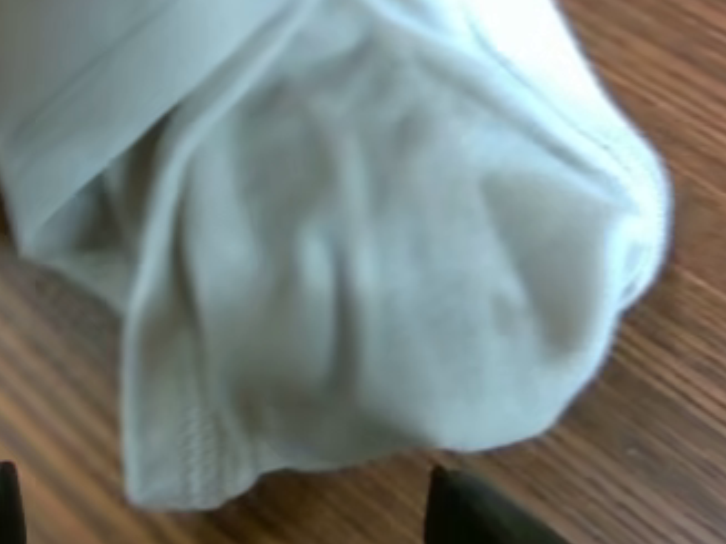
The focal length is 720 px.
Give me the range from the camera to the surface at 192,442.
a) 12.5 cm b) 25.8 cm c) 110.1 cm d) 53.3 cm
a
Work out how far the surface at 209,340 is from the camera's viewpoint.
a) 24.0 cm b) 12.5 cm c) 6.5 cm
b
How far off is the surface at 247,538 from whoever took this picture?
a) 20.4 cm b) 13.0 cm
b
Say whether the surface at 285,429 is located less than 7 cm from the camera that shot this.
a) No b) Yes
a
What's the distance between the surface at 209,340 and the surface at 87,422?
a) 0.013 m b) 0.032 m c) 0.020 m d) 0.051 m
b
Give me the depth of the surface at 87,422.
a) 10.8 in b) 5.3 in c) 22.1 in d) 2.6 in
b
